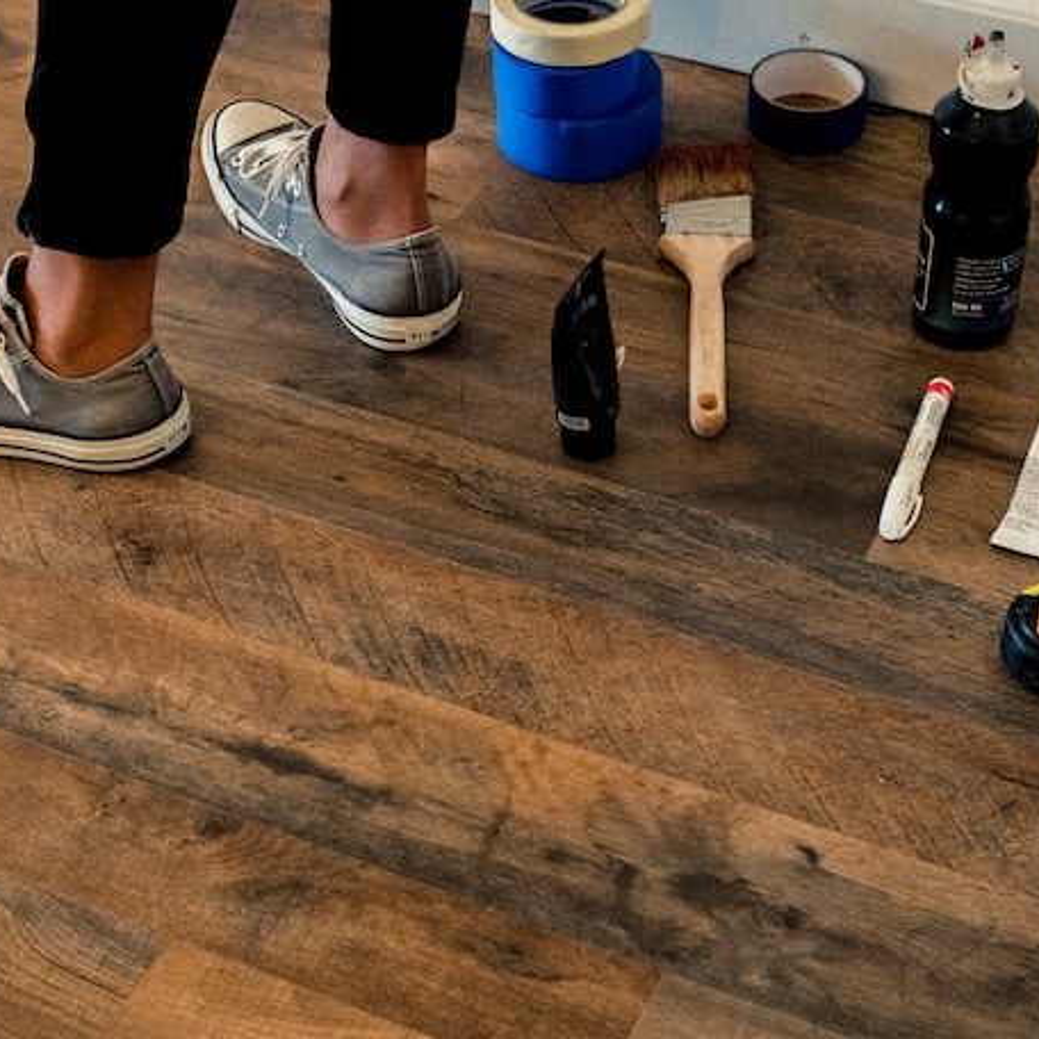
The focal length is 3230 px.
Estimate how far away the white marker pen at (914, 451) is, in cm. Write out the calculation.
Opposite edges: (938, 376), (892, 542)
True size parallel to the image plane ≈ 10.3 cm
Size in the image = sqrt((938 - 892)^2 + (542 - 376)^2) = 172 px
Depth = focal length * true size / size in the image = 3230 * 10.3 / 172 = 193.4 cm
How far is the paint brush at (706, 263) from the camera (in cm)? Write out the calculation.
Opposite edges: (704, 144), (704, 438)
True size parallel to the image plane ≈ 19.0 cm
Size in the image = 438 - 144 = 294 px
Depth = focal length * true size / size in the image = 3230 * 19.0 / 294 = 208.7 cm
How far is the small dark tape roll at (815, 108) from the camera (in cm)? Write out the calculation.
Opposite edges: (747, 101), (868, 101)
True size parallel to the image plane ≈ 8.3 cm
Size in the image = 868 - 747 = 121 px
Depth = focal length * true size / size in the image = 3230 * 8.3 / 121 = 221.6 cm
